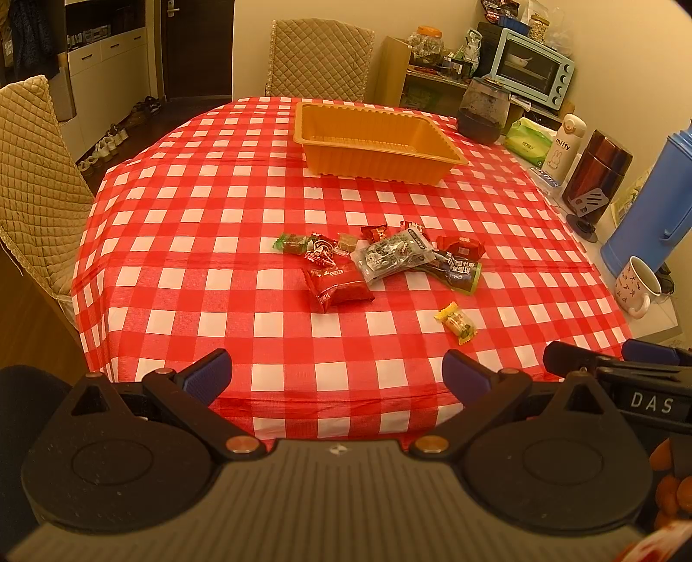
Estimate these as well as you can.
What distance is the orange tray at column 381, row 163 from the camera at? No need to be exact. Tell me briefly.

I'd estimate 47 cm.

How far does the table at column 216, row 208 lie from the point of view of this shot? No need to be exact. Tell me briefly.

That's 41 cm.

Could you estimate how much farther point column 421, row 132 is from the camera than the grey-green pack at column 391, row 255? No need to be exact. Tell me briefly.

My estimate is 26 cm.

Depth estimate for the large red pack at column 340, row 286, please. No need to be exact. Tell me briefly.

It's roughly 32 cm from the lens.

